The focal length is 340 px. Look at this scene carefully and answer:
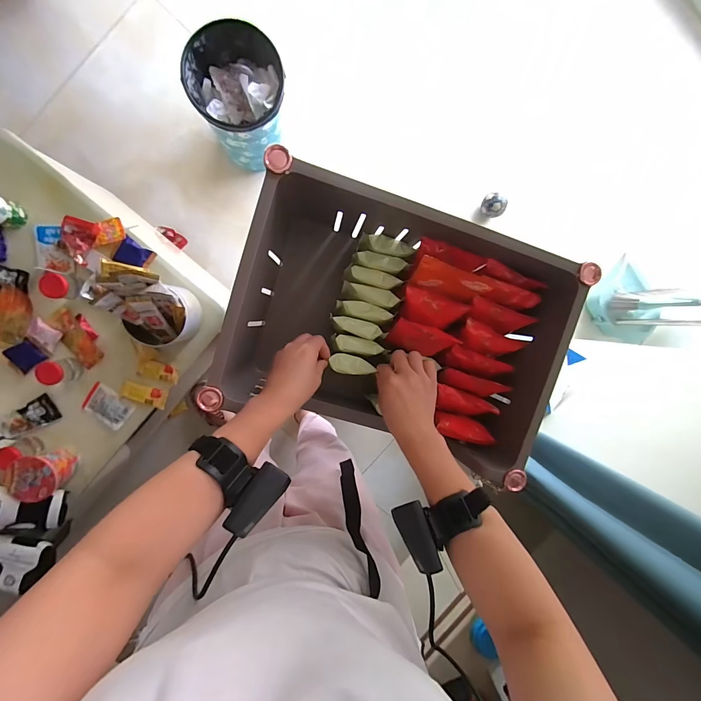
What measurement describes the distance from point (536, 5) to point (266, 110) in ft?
4.172

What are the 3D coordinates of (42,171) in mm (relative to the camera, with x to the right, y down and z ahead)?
(-641, -373, 698)

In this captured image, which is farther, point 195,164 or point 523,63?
point 523,63

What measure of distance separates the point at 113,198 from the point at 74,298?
411 mm

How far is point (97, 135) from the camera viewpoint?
1.031 meters

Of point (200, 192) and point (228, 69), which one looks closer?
point (228, 69)

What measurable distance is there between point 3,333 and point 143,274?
0.409 metres

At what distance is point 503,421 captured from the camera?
483 mm

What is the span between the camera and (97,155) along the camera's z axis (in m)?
1.046

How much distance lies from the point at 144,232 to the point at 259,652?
1118 millimetres

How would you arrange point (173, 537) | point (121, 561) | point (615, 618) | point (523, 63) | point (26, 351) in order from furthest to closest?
point (523, 63)
point (615, 618)
point (26, 351)
point (173, 537)
point (121, 561)

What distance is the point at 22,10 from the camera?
97.2 centimetres

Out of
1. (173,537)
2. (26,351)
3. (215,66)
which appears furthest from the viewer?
(215,66)

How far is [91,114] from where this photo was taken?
1009 millimetres

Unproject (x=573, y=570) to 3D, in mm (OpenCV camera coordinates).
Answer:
(722, 711, 1086)

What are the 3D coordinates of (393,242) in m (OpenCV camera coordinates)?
(0.061, -0.152, 0.473)

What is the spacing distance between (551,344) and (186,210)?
116.4cm

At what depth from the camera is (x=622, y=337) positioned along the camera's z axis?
1177 millimetres

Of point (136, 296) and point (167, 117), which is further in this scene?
point (167, 117)

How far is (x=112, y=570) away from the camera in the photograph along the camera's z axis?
25.2 centimetres

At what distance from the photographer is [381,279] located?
481 millimetres

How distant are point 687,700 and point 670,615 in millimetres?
600

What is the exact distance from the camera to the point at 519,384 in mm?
471
